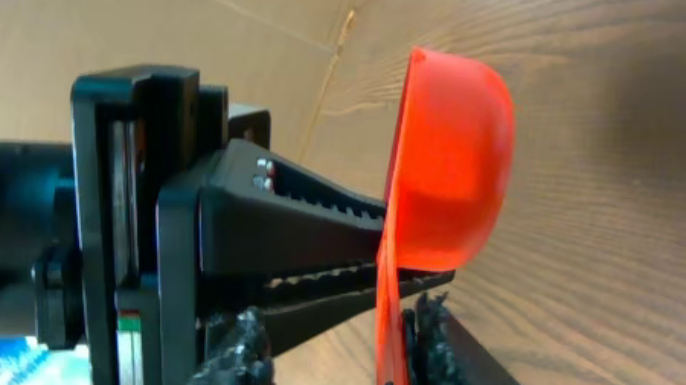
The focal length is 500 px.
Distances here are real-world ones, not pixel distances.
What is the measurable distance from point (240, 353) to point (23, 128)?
814mm

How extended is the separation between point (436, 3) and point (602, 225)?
38.9 centimetres

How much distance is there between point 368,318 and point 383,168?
16.8 cm

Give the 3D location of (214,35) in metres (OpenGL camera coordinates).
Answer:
(-0.218, 0.266, -0.821)

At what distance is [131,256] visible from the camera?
0.116 metres

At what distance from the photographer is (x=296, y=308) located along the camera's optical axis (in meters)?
0.132

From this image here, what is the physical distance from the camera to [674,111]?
251 mm

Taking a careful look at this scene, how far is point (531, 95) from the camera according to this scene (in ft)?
1.174

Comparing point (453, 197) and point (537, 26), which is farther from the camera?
point (537, 26)

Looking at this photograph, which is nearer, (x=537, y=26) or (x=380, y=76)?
(x=537, y=26)

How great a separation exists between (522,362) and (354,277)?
188mm

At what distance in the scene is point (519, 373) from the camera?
28.7cm

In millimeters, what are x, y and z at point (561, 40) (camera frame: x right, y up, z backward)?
(154, 107, -348)

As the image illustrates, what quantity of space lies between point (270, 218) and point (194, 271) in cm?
2.1

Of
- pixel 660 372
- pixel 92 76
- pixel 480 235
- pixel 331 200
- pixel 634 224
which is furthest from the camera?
pixel 634 224

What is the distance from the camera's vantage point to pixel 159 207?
0.359 feet

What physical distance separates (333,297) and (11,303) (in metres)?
0.083

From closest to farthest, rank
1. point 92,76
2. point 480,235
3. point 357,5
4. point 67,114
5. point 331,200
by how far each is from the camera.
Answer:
1. point 92,76
2. point 480,235
3. point 331,200
4. point 67,114
5. point 357,5

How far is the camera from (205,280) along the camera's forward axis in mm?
122

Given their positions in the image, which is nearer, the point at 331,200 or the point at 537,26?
the point at 331,200

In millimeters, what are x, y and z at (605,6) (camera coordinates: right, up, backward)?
(169, 120, -318)

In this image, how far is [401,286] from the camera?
0.144 metres

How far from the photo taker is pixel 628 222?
0.831ft
